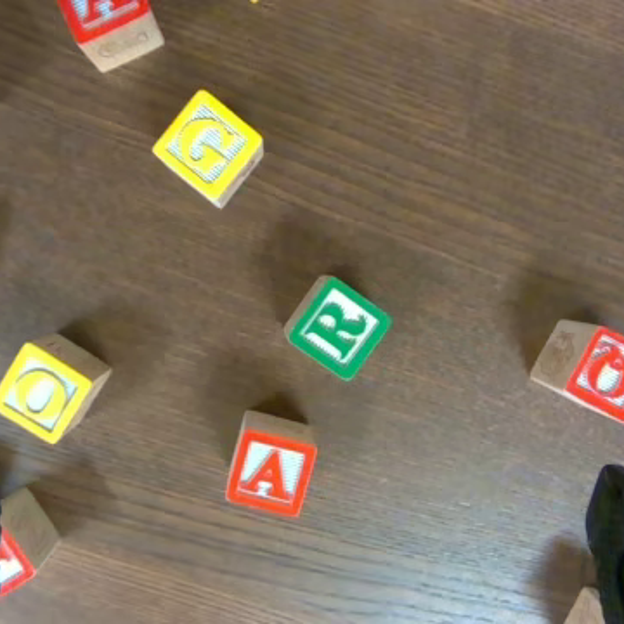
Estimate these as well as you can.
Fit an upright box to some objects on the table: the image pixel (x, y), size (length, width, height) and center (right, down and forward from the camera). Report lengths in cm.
red letter block: [274, 458]; [3.4, 3.1, 3.1]; [-1.7, 6.0, 23.6] cm

